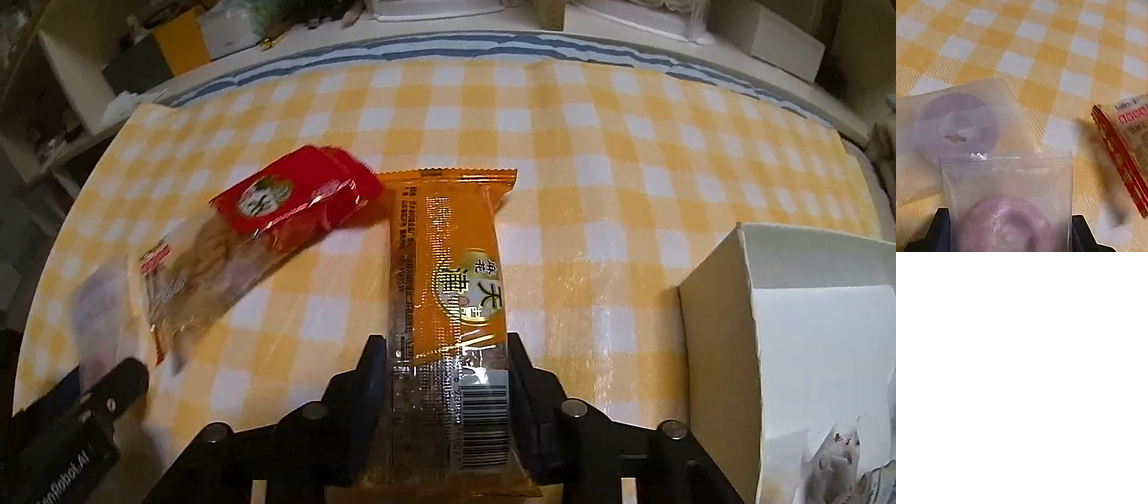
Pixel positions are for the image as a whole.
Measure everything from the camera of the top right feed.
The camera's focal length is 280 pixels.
The distance from the purple pastry @ x=946, y=128 to pixel x=966, y=141 is 1.0 centimeters.
The purple pastry @ x=946, y=128 lies at roughly 11.4 centimeters from the camera.
Relative to the camera, pixel x=1059, y=28 is deeper than pixel x=920, y=202 by 5.9 centimeters.
The camera sees pixel x=946, y=198 at a depth of 9.9 centimeters.
Seen from the camera, pixel x=1014, y=148 lies at a depth of 11.4 centimeters.
From where the picture was taken, pixel x=1099, y=12 is about 16.9 centimeters away.
Out of pixel x=938, y=30 and pixel x=966, y=141, closest to the camera is pixel x=966, y=141.
